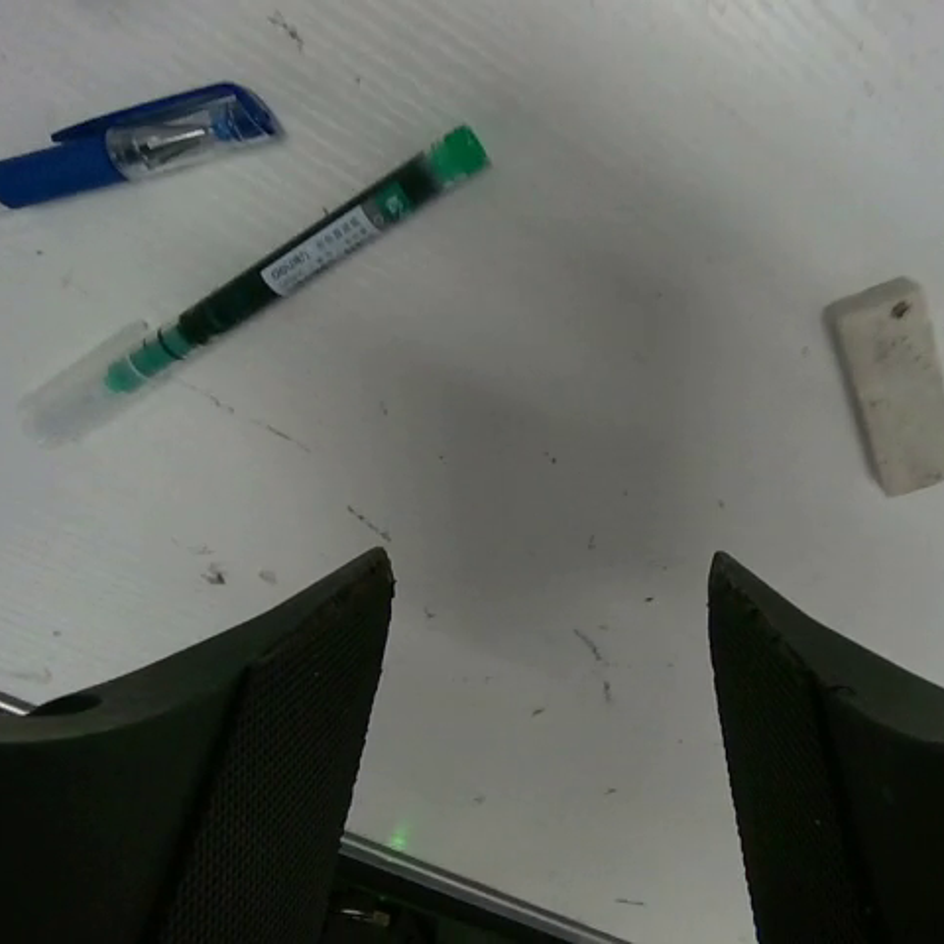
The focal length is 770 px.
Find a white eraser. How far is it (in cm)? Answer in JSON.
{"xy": [884, 333], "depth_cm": 17.9}
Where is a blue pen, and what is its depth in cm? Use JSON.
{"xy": [183, 128], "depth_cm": 16.3}
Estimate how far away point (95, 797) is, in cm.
5.9
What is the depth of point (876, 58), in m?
0.158
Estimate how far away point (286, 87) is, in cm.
16.4
